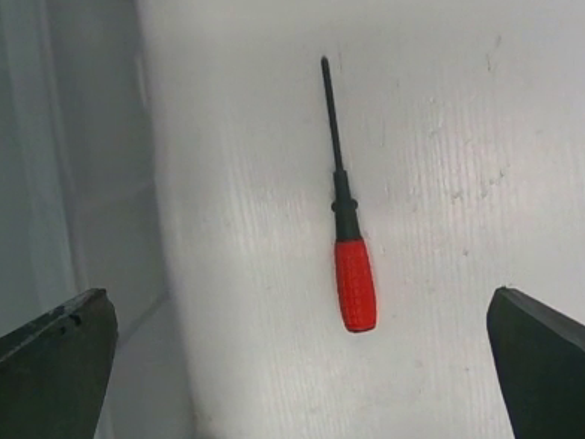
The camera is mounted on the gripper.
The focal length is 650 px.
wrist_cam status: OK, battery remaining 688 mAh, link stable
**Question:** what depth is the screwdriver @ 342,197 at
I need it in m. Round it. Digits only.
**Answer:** 0.39

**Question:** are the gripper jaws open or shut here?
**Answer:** Open

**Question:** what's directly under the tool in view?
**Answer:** A pale, wood-grained surface

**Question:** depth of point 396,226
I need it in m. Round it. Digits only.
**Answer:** 0.40

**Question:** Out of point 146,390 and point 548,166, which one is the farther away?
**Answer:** point 548,166

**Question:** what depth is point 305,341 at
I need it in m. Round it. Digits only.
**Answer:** 0.41

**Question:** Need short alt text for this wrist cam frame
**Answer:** Red-handled screwdriver on a white surface

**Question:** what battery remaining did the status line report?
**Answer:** The status line reported 688 mAh remaining.

